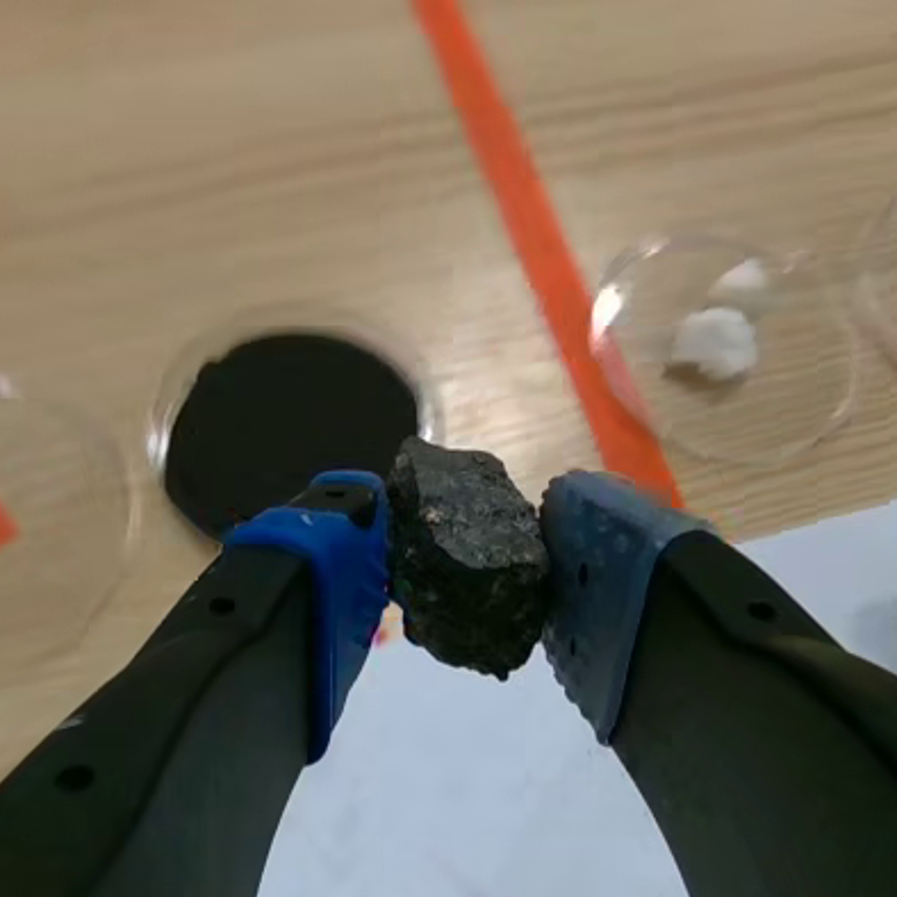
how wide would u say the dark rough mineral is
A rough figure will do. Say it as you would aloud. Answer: One inch
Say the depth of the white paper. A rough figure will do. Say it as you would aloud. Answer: Nine inches
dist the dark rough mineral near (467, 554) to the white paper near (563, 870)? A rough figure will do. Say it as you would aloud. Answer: Five inches
